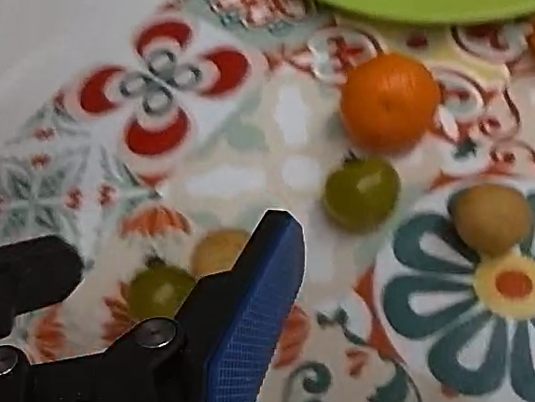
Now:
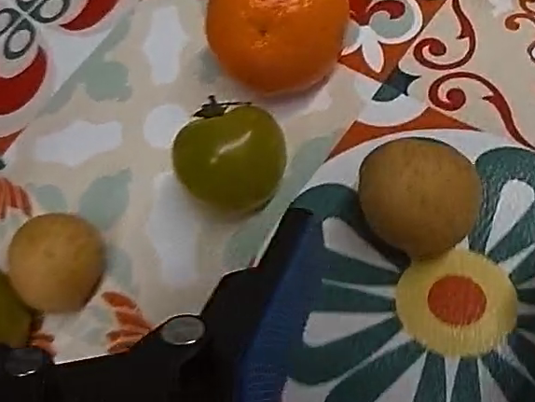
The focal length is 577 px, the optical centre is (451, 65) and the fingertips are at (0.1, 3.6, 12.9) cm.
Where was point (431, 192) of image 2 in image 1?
[503, 212]
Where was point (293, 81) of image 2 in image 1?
[399, 144]
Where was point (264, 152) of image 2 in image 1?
[390, 191]
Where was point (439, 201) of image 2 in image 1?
[508, 218]
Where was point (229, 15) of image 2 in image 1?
[364, 96]
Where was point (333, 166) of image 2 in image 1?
[427, 201]
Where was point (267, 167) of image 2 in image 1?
[392, 198]
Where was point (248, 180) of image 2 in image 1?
[380, 207]
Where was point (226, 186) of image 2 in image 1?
[363, 213]
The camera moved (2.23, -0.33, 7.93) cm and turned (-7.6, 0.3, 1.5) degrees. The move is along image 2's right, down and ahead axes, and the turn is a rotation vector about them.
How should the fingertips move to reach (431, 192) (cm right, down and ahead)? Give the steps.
Match in image 1: (503, 212)
Lens distortion: small
Corrected for the turn = (503, 212) rotated by (7.6, -0.3, -1.5) degrees = (501, 131)
Shift in x = 501 - 431 = 70 px
Pixels from centre = 501 - 451 = 50 px
Depth = (focal length × move right - pixels from centre × move ahead) / shift = (577 × 2.23 - 50 × 7.93) / 70 = (1286.71 - 396.5) / 70 = 890.21 / 70 = 12.7 cm
Right of the camera = (x - centre x) × depth / focal length = (431 - 451) × 12.7 / 577 = -0.4 cm
Down from the camera = (y - centre y) × depth / focal length = (192 - 65) × 12.7 / 577 = 2.8 cm
From the fingertips = (right, down, depth) - fingertips = (-0.4, 2.8, 12.7) - (0.1, 3.6, 12.9) = (-0.5, -0.8, -0.2) cm
Would the fingertips close on that exact spot? yes
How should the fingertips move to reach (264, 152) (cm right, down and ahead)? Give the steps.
Match in image 1: (390, 191)
Lens distortion: small
Corrected for the turn = (390, 191) rotated by (7.6, -0.3, -1.5) degrees = (390, 114)
Shift in x = 390 - 264 = 126 px
Pixels from centre = 390 - 451 = -61 px
Depth = (focal length × move right - pixels from centre × move ahead) / shift = (577 × 2.23 - (-61) × 7.93) / 126 = (1286.71 - (-483.73)) / 126 = 1770.44 / 126 = 14.1 cm
Right of the camera ≈ -4.8 cm
Down from the camera ≈ 2.2 cm
From the fingertips = (right, down, depth) - fingertips = (-4.8, 2.2, 14.1) - (0.1, 3.6, 12.9) = (-4.9, -1.4, 1.2) cm
Would the fingertips close on that exact spot? maybe
